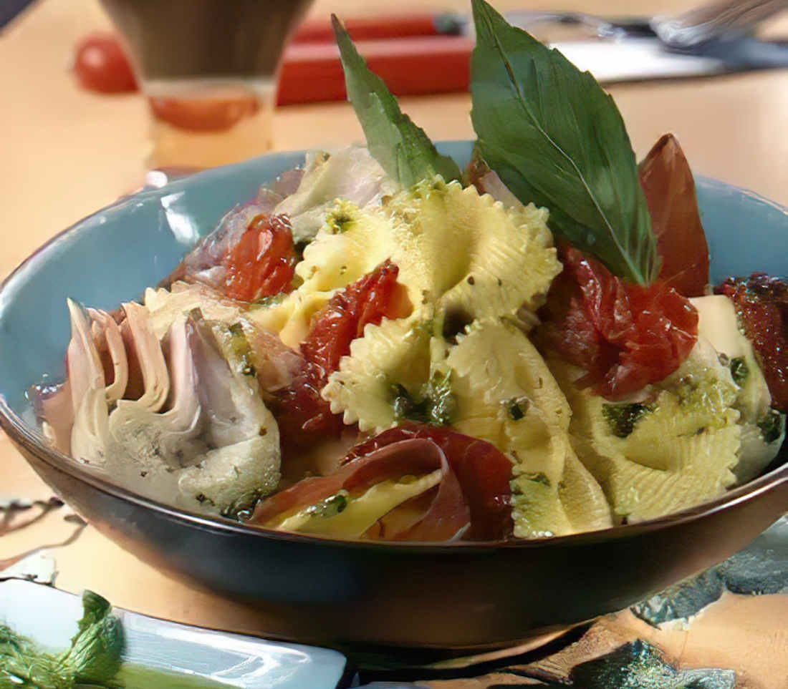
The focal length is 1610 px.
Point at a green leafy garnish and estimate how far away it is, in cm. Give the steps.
Location: (389, 122)
Edge pixels: (331, 16), (425, 177)
Size in pixels = sqrt((425 - 331)^2 + (177 - 16)^2) = 186 px
Physical size: about 4.6 cm
Distance = focal length * physical size / size in pixels = 1610 * 4.6 / 186 = 39.8 cm
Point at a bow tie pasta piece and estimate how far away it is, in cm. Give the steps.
Location: (524, 430)
Edge pixels: (472, 326), (576, 531)
Size in pixels = sqrt((576 - 472)^2 + (531 - 326)^2) = 230 px
Physical size: about 5.1 cm
Distance = focal length * physical size / size in pixels = 1610 * 5.1 / 230 = 35.7 cm
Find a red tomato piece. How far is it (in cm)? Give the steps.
Location: (329, 352)
Edge pixels: (282, 446), (389, 260)
Size in pixels = sqrt((389 - 282)^2 + (446 - 260)^2) = 215 px
Physical size: about 5.1 cm
Distance = focal length * physical size / size in pixels = 1610 * 5.1 / 215 = 38.2 cm
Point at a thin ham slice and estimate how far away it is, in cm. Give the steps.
Location: (375, 472)
Edge pixels: (257, 507), (460, 488)
Size in pixels = sqrt((460 - 257)^2 + (507 - 488)^2) = 204 px
Physical size: about 4.4 cm
Distance = focal length * physical size / size in pixels = 1610 * 4.4 / 204 = 34.7 cm
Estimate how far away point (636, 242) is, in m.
0.375
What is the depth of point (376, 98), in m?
0.391
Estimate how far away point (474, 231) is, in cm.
37.9
